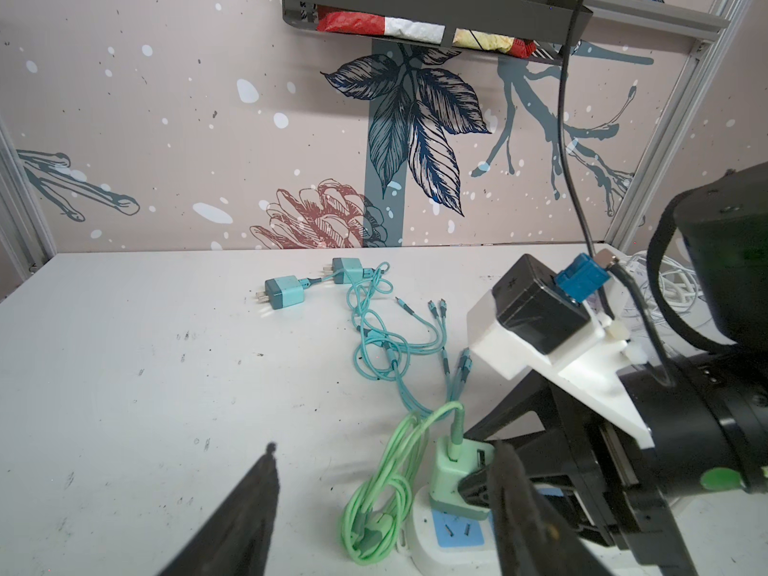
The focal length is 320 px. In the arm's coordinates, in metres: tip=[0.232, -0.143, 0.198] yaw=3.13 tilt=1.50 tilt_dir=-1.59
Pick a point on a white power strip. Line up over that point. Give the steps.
White power strip: at (450, 541)
Going straight down, the gripper lands: below the picture
Offset right in the picture ≈ 0.068 m
Offset up in the picture ≈ 0.052 m
Picture right, in the arm's axes = (cos(yaw), sin(yaw)) = (cos(3.13), sin(3.13)) = (-1.000, 0.012)
Picture up, in the arm's axes = (-sin(yaw), cos(yaw)) = (-0.012, -1.000)
Move = offset right * picture right + offset up * picture up = 0.068 * (-1.000, 0.012) + 0.052 * (-0.012, -1.000) = (-0.069, -0.051) m
New position = tip + move = (0.232, -0.143) + (-0.069, -0.051) = (0.163, -0.194) m
Distance to move = sqrt((-0.069)^2 + (-0.051)^2) = 0.086 m
Lined up to begin with (within 0.02 m)? 0.086 >= 0.02, so no
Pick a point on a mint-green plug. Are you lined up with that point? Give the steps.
Mint-green plug: at (450, 463)
Going straight down, the gripper lands: below the picture
Offset right in the picture ≈ 0.057 m
Offset up in the picture ≈ 0.066 m
Picture right, in the arm's axes = (cos(yaw), sin(yaw)) = (cos(3.13), sin(3.13)) = (-1.000, 0.012)
Picture up, in the arm's axes = (-sin(yaw), cos(yaw)) = (-0.012, -1.000)
Move = offset right * picture right + offset up * picture up = 0.057 * (-1.000, 0.012) + 0.066 * (-0.012, -1.000) = (-0.058, -0.065) m
New position = tip + move = (0.232, -0.143) + (-0.058, -0.065) = (0.174, -0.208) m
Distance to move = sqrt((-0.058)^2 + (-0.065)^2) = 0.087 m
Lined up (within 0.02 m)? 0.087 >= 0.02, so no
